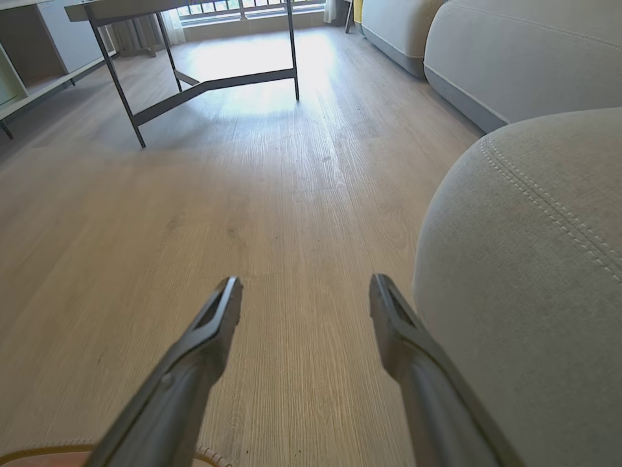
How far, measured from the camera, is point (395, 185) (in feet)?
2.760

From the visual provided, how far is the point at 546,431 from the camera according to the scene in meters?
0.198

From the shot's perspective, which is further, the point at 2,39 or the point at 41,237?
the point at 2,39

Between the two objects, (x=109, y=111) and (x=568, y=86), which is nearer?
(x=568, y=86)

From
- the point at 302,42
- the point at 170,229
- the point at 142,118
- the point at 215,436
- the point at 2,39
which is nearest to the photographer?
the point at 215,436

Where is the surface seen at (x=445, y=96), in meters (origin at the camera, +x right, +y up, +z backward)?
(0.484, 0.491, -1.153)

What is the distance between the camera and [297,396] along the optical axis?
462 mm

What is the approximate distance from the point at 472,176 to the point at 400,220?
1.488 ft

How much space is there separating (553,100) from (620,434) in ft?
2.383

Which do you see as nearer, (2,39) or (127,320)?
(127,320)

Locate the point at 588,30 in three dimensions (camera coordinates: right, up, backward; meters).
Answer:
(0.514, 0.376, -0.577)

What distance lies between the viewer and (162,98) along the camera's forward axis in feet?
5.260

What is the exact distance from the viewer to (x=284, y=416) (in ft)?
1.454

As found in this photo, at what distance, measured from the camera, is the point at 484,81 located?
89.2 centimetres

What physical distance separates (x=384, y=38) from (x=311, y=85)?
52.0 cm

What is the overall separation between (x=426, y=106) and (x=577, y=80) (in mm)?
641

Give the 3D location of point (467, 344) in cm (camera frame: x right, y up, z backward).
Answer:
(13.9, -9.8, -28.6)

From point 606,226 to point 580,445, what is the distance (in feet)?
0.401

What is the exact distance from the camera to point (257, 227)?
76.3cm

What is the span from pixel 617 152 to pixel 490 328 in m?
0.149

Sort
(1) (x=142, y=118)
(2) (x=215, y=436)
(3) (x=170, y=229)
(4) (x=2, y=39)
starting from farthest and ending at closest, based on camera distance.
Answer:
(4) (x=2, y=39), (1) (x=142, y=118), (3) (x=170, y=229), (2) (x=215, y=436)

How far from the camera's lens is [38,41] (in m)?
1.427

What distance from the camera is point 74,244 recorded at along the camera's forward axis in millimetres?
787
